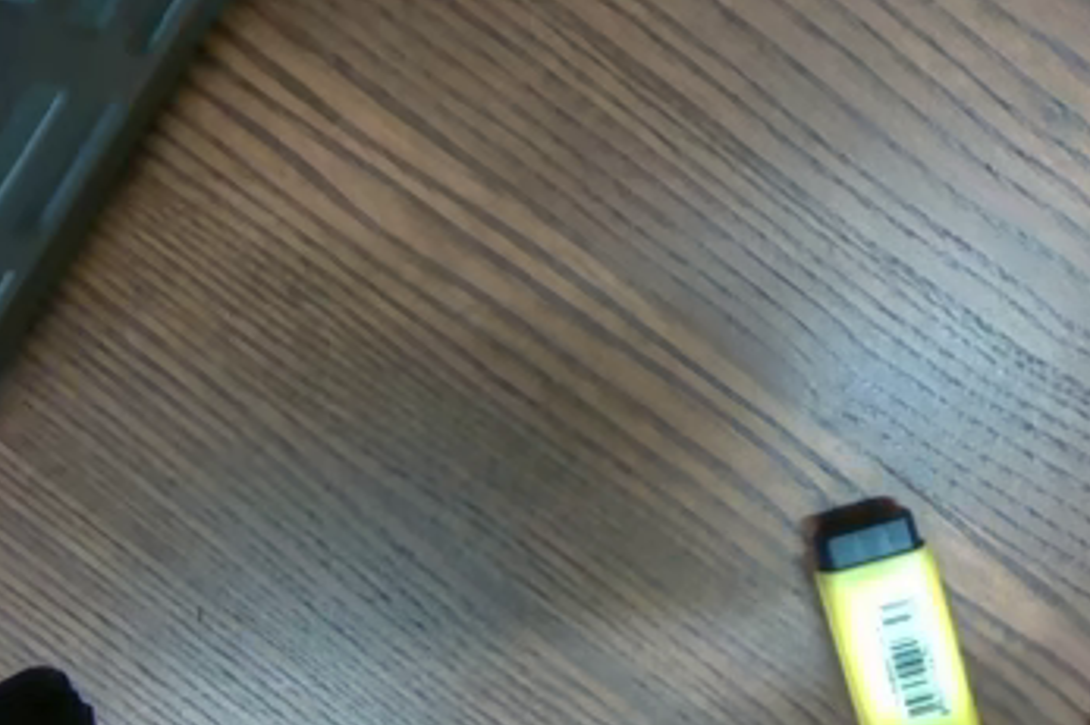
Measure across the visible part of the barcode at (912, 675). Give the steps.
Actual size ≈ 2.6 cm
Endpoints: (892, 601), (924, 716)
Size in pixels = √((924 − 892)² + (716 − 601)²) = 119 px
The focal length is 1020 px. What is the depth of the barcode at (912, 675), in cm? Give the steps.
Depth = focal length × actual size ÷ size in pixels = 1020 × 2.6 ÷ 119 = 22.3 cm
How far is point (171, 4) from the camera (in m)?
0.173
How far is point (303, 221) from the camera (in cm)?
22.4
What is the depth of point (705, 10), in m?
0.220
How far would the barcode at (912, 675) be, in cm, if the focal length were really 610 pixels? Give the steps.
Depth = focal length × actual size ÷ size in pixels = 610 × 2.6 ÷ 119 = 13.3 cm
